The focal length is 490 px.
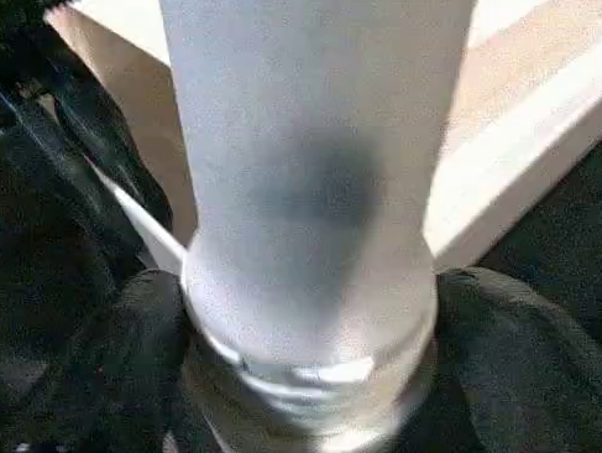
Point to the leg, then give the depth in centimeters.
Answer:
(313, 159), 5.4 centimeters

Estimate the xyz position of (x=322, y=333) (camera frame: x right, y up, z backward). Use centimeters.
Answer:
(0.3, -1.6, -7.1)

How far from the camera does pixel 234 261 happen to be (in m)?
0.07

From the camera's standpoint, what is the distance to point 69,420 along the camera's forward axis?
0.166ft

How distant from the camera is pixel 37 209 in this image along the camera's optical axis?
0.696 ft

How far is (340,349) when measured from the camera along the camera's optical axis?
7.2cm

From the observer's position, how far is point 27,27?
5.51 inches

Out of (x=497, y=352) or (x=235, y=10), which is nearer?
(x=235, y=10)

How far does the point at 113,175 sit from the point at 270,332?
0.10 meters

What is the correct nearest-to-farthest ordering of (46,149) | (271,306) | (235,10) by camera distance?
(235,10), (271,306), (46,149)

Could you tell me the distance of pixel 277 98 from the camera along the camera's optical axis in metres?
0.05

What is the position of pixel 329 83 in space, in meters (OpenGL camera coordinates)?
(0.003, 0.014, -0.049)

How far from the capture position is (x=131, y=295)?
7.2 cm

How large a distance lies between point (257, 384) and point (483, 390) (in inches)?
1.36

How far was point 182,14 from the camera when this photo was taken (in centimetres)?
5.0

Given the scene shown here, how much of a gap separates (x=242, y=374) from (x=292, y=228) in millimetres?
28

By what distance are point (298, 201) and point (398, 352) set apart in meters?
0.03

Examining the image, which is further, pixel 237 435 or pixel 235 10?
pixel 237 435
